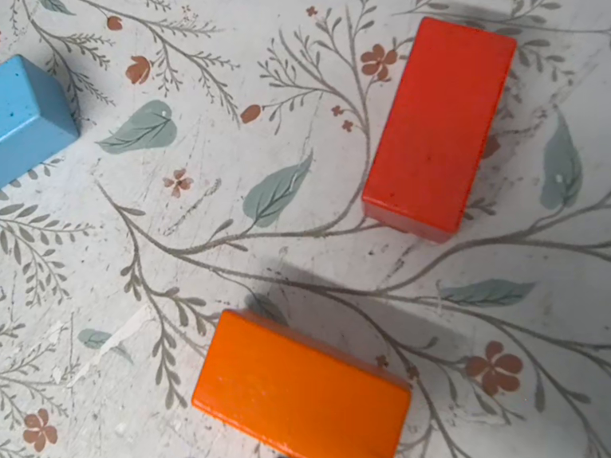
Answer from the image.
Q: What is the longest measurement of the red wooden brick at pixel (423,169), in millimetres? A rough figure will do. Write numbers in words.
A: Sixty-three millimetres.
Q: how wide would u say the red wooden brick at pixel (423,169) is
Use millimetres. A rough figure will do. Write numbers in words.
A: Twenty-nine millimetres.
Q: distance from camera to the glossy orange wooden brick at pixel (285,388), in millimetres? A rough figure will do. Write numbers in words.
A: One hundred fifty-nine millimetres.
Q: What's the distance from my viewpoint to the red wooden brick at pixel (423,169), in millimetres? A rough figure will do. Write numbers in words.
A: One hundred sixty-two millimetres.
